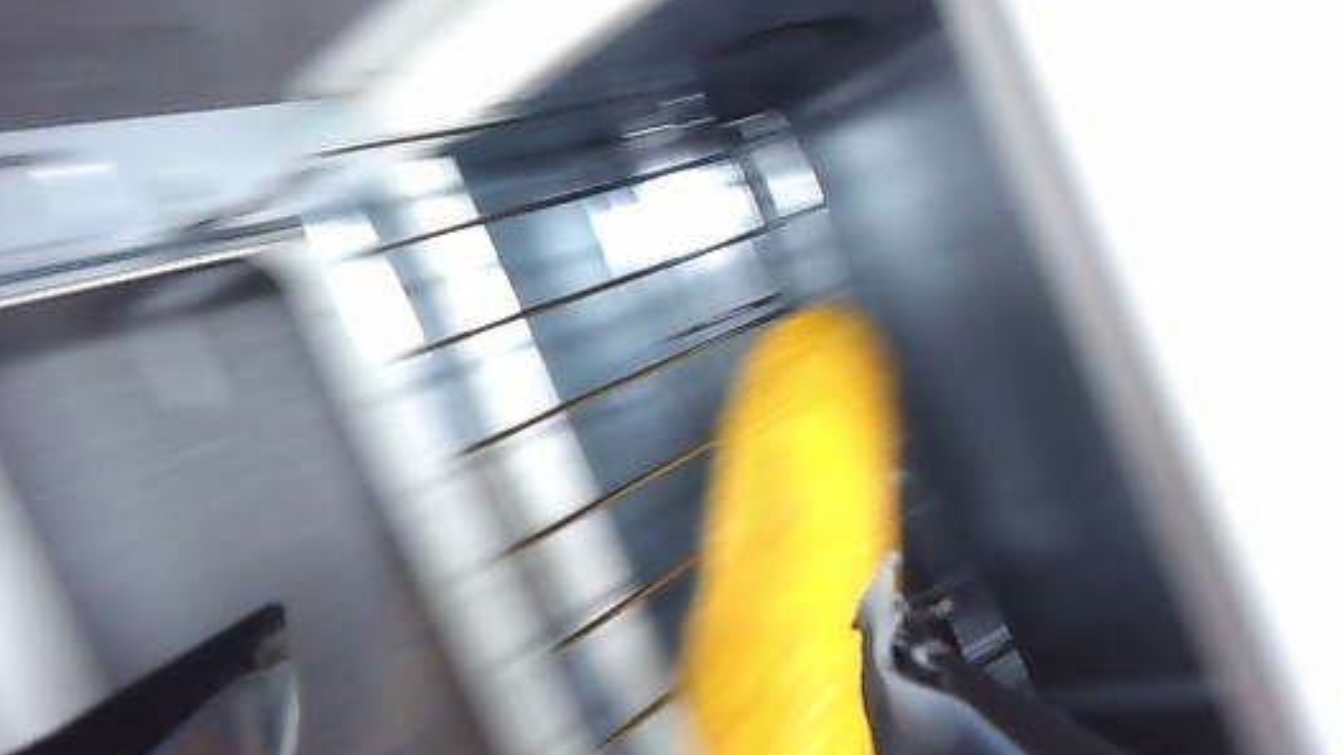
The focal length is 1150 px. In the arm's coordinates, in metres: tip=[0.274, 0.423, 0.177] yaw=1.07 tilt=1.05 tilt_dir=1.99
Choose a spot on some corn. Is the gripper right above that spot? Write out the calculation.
Corn: pixel (794, 575)
Spot straight below the gripper: (10, 740)
Offset right in the picture ≈ 0.118 m
Offset up in the picture ≈ 0.038 m
Picture right, in the arm's axes = (cos(yaw), sin(yaw)) = (cos(1.07), sin(1.07)) = (0.480, 0.877)
Picture up, in the arm's axes = (-sin(yaw), cos(yaw)) = (-0.877, 0.480)
Move = offset right * picture right + offset up * picture up = 0.118 * (0.480, 0.877) + 0.038 * (-0.877, 0.480) = (0.023, 0.122) m
Target = tip + move = (0.274, 0.423) + (0.023, 0.122) = (0.297, 0.545) m
Length of the move = sqrt(0.023^2 + 0.122^2) = 0.124 m
Lined up (within 0.02 m)? 0.124 >= 0.02, so no
